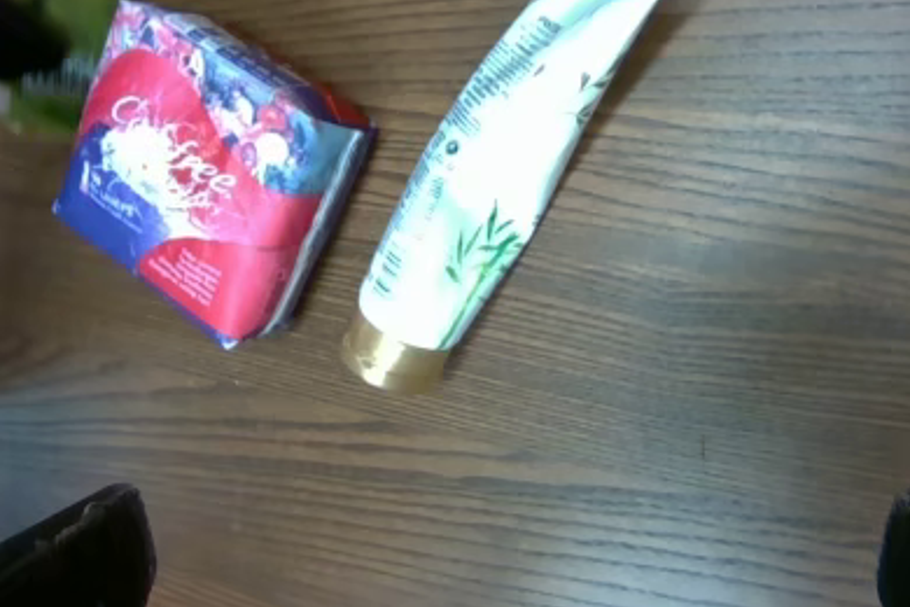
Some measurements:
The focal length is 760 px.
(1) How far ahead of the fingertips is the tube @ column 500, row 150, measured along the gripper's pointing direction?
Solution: 22.3 cm in the pointing direction.
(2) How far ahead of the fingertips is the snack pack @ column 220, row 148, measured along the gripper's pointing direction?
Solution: 25.0 cm in the pointing direction.
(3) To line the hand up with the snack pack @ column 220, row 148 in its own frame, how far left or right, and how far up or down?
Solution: Move the gripper 13.0 cm left and 2.6 cm down.
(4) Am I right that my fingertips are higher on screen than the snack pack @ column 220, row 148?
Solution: No.
